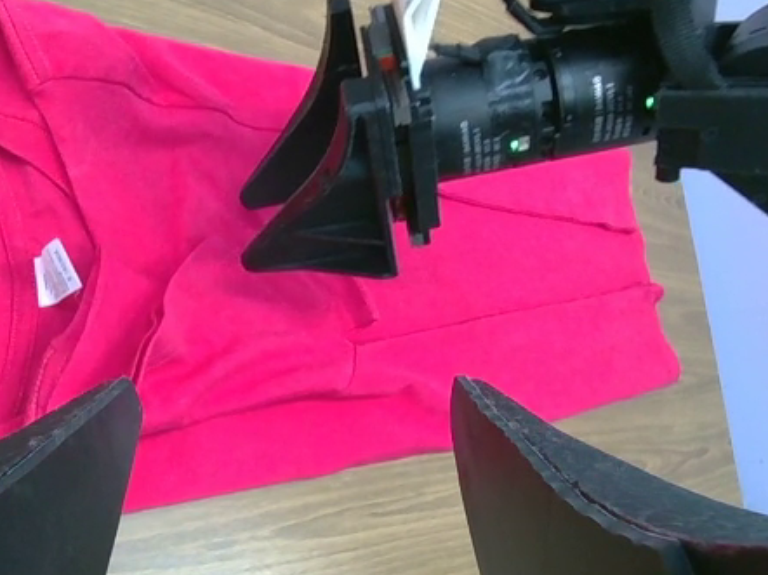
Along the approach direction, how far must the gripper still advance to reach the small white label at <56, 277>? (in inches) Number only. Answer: 5.6
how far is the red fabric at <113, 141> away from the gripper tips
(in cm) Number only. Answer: 26.0
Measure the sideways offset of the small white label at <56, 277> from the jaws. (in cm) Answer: left 12.2
